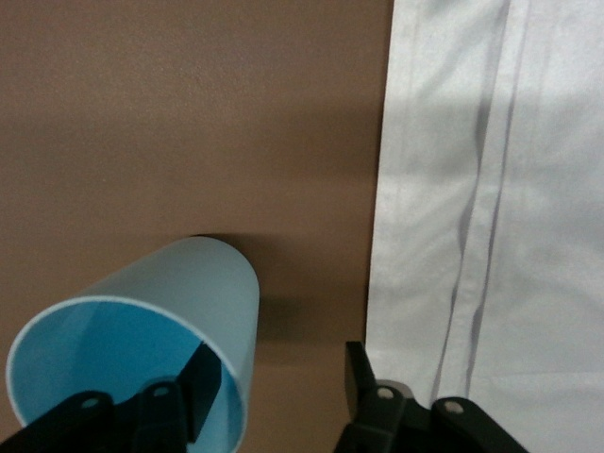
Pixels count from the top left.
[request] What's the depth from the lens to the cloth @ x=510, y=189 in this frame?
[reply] roughly 16.6cm
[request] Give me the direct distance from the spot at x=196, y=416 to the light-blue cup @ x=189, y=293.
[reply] roughly 4.7cm
